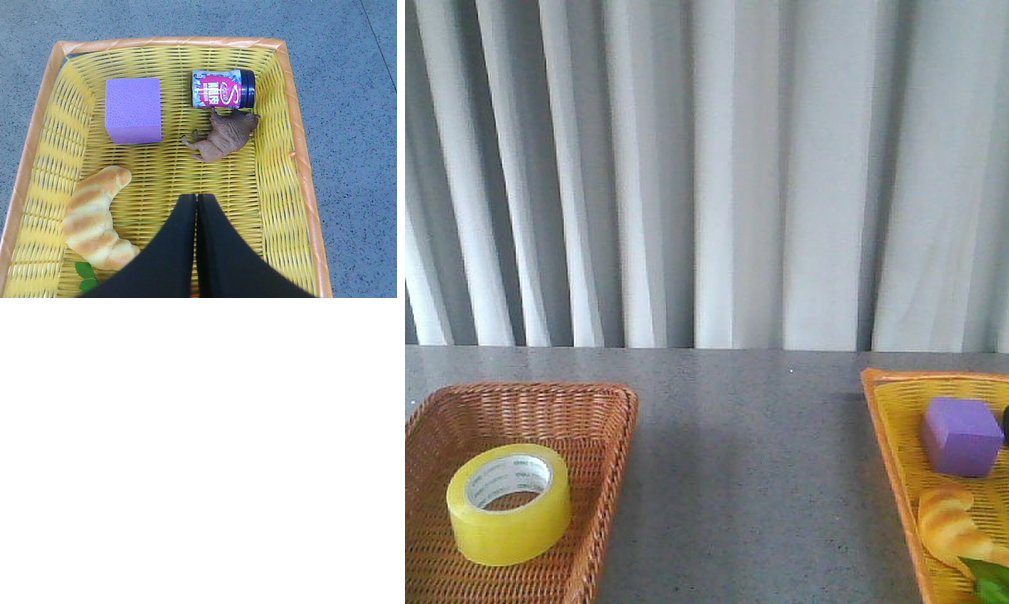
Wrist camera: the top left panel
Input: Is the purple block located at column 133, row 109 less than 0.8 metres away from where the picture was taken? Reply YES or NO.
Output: YES.
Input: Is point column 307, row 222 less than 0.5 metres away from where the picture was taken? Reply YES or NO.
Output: YES.
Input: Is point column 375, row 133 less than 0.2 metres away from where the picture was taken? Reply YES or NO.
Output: NO.
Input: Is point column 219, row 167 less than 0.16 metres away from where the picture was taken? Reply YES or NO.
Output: NO.
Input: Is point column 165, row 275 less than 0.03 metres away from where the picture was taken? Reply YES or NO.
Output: NO.
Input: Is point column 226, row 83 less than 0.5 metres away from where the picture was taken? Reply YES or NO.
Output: YES.
